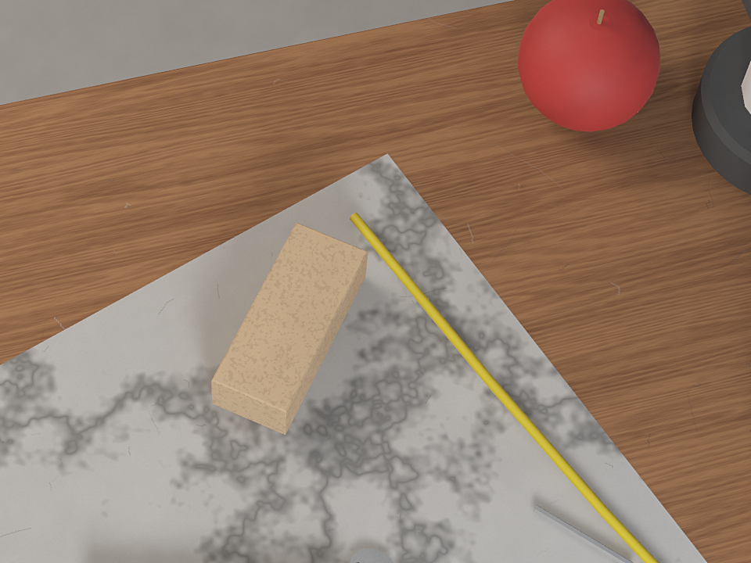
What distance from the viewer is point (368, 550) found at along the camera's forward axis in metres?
1.016

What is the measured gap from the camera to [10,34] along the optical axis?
2.041 meters

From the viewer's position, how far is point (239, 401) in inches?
40.74

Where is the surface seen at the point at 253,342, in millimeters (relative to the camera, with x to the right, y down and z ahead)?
(-64, 32, 1039)

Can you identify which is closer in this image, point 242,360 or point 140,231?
point 242,360

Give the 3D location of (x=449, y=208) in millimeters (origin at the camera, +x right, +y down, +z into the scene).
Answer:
(42, -41, 1120)

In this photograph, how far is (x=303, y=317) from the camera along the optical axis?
1048mm

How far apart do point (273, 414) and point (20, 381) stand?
139mm

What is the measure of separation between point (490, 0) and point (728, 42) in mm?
971

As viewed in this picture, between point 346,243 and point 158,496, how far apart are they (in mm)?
170

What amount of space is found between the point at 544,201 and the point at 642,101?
3.11 inches

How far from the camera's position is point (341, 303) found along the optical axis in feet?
3.457

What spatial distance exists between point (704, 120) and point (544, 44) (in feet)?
0.344

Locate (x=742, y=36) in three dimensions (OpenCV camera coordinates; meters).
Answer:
(0.213, -0.142, 1.146)

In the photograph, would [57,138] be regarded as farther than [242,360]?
Yes

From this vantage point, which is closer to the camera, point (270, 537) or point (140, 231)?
point (270, 537)

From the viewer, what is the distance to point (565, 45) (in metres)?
1.093

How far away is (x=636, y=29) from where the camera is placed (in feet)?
3.612

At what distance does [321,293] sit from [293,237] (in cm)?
3.7

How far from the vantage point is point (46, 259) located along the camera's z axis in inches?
42.89

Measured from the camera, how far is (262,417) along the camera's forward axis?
1.040 m
